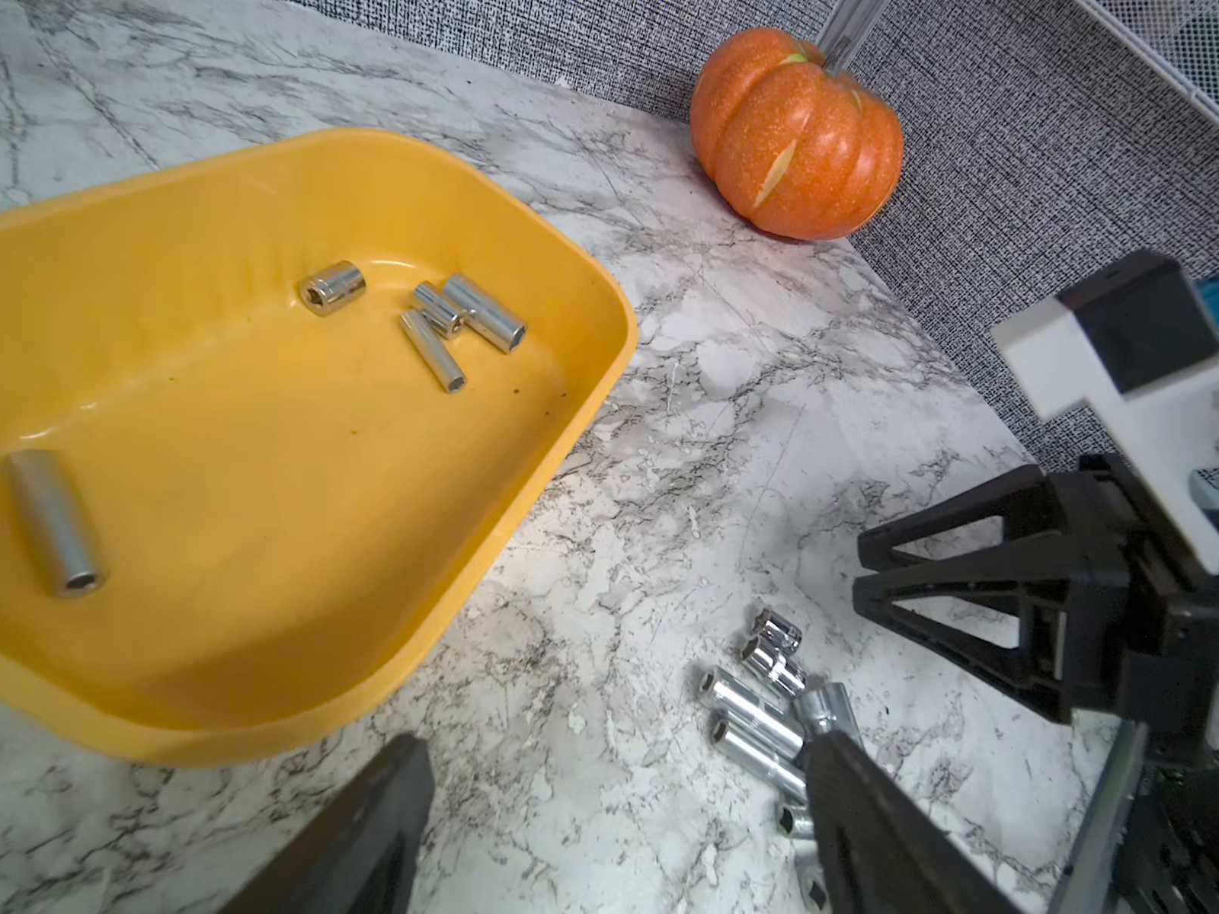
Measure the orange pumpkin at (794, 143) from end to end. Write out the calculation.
Real span ≈ 20.1 cm
Endpoints: (703, 69), (876, 210)
Span in the image = √((876 − 703)² + (210 − 69)²) = 223 px
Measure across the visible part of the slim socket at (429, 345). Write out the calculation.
Real span ≈ 4.6 cm
Endpoints: (406, 311), (459, 390)
Span in the image = √((459 − 406)² + (390 − 311)²) = 95 px
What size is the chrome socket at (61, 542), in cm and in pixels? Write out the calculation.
Real span ≈ 4.7 cm
Endpoints: (28, 450), (81, 595)
Span in the image = √((81 − 28)² + (595 − 450)²) = 154 px
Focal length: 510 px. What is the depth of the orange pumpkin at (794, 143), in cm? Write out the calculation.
Distance from the camera = focal length × real span / span in the image = 510 × 20.1 / 223 = 46.0 cm
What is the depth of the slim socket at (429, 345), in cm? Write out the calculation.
Distance from the camera = focal length × real span / span in the image = 510 × 4.6 / 95 = 24.7 cm
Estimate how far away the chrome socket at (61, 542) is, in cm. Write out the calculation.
Distance from the camera = focal length × real span / span in the image = 510 × 4.7 / 154 = 15.6 cm
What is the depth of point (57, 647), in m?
0.140
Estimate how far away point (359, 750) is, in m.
0.160
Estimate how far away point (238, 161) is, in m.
0.183
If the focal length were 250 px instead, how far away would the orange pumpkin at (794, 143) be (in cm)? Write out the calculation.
Distance from the camera = focal length × real span / span in the image = 250 × 20.1 / 223 = 22.5 cm
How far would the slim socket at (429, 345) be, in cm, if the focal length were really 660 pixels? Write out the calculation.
Distance from the camera = focal length × real span / span in the image = 660 × 4.6 / 95 = 32.0 cm
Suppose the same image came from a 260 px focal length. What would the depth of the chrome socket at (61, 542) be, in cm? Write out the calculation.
Distance from the camera = focal length × real span / span in the image = 260 × 4.7 / 154 = 7.9 cm
